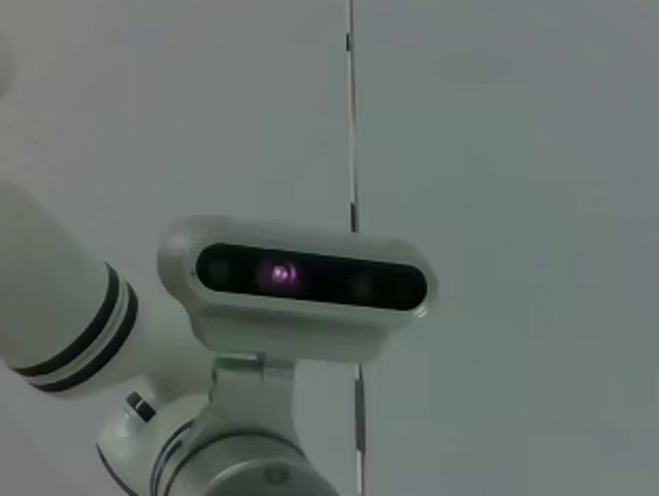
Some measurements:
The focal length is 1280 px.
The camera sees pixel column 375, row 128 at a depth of 74.9 cm.
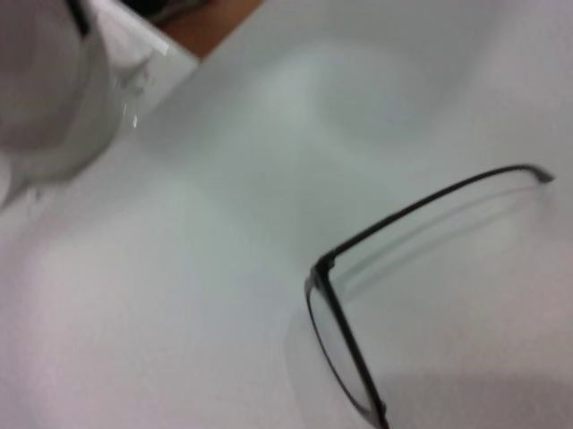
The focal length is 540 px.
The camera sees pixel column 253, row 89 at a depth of 29.3 cm.
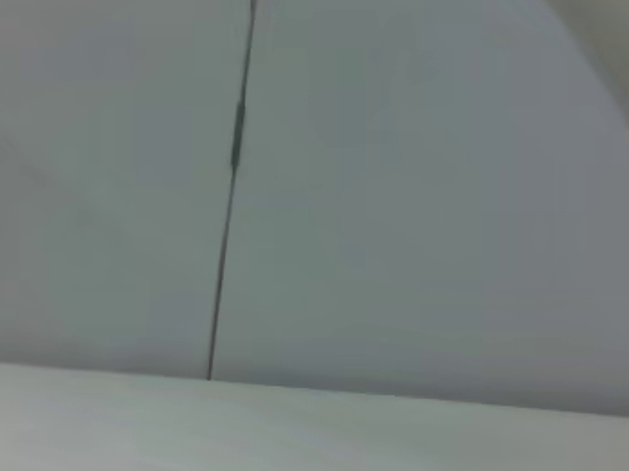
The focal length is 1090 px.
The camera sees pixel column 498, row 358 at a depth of 82.6 cm.
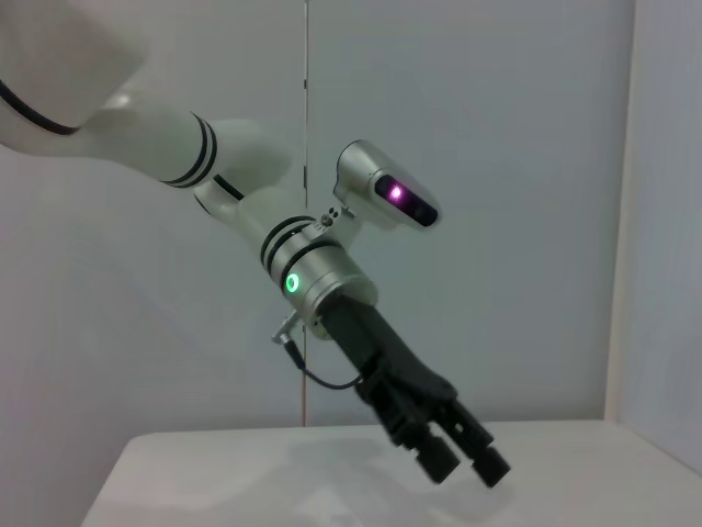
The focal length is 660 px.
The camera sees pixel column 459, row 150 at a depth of 76.6 cm.
